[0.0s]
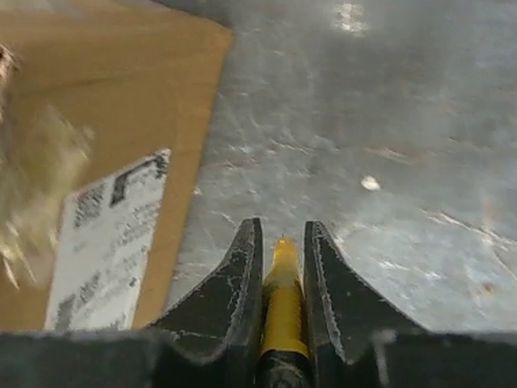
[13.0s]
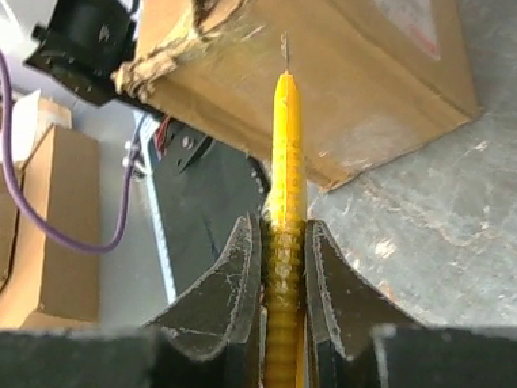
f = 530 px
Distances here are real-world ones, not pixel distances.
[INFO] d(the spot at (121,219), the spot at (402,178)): 0.312 metres.
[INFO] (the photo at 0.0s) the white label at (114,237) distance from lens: 0.241 metres.
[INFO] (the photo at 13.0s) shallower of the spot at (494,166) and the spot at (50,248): The spot at (494,166).
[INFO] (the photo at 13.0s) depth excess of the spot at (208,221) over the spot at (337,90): 0.191 metres.
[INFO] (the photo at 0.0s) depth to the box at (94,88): 0.183 metres.
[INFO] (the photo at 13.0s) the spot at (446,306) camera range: 0.244 metres.
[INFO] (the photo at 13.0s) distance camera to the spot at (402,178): 0.286 metres.
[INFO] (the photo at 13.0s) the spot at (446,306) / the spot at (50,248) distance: 0.415 metres.
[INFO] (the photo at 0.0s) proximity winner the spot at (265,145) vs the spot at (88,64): The spot at (88,64).
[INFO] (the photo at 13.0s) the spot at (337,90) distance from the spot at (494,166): 0.084 metres.
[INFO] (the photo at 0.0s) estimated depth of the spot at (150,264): 0.287 metres.
